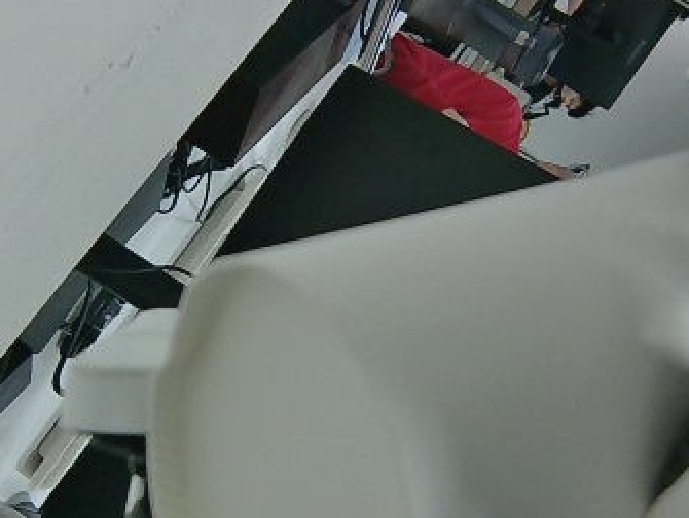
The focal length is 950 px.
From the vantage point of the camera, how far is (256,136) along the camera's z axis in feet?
2.561

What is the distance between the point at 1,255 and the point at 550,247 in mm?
406

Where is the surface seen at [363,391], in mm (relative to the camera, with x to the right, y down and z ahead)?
(2, 12, 82)

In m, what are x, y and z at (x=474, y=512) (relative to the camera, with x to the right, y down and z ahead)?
(0.011, 0.022, 0.081)

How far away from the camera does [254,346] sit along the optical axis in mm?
92

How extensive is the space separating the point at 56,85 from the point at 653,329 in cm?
36.6

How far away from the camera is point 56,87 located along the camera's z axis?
41.6 centimetres

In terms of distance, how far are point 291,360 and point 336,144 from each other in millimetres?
722

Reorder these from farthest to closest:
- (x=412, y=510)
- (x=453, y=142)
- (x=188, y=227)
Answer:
1. (x=188, y=227)
2. (x=453, y=142)
3. (x=412, y=510)

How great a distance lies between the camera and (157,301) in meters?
0.658

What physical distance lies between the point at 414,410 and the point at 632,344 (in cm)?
2.4

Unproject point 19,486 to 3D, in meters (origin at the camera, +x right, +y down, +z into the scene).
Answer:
(-0.350, 0.245, 1.003)

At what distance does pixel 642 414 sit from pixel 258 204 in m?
0.701

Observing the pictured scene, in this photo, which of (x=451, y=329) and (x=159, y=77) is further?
(x=159, y=77)

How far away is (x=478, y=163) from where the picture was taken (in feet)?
2.625

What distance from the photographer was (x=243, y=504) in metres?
0.092

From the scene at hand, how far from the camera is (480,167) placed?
798 mm

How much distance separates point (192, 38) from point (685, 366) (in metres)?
0.466

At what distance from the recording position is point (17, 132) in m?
0.406

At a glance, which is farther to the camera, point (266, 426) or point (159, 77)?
point (159, 77)

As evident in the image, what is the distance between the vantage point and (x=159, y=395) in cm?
10.1

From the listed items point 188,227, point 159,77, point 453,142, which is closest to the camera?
point 159,77

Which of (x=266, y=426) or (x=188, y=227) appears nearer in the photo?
(x=266, y=426)
